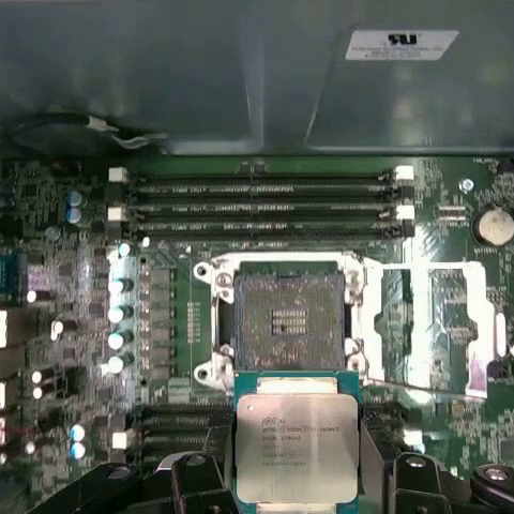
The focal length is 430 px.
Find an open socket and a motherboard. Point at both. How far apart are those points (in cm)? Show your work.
Open socket: at (289, 321), depth ~ 22.9 cm
Motherboard: at (48, 215), depth ~ 23.2 cm
Offset in the image plane ~ 14.4 cm
Depth offset = 23.2 - 22.9 = 0.3 cm
Distance = sqrt(offset in the image plane**2 + depth offset**2) = sqrt(14.4**2 + 0.3**2) = 14.4 cm
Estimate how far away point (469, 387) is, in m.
0.226
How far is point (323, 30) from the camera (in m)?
0.118
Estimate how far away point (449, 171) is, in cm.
23.5
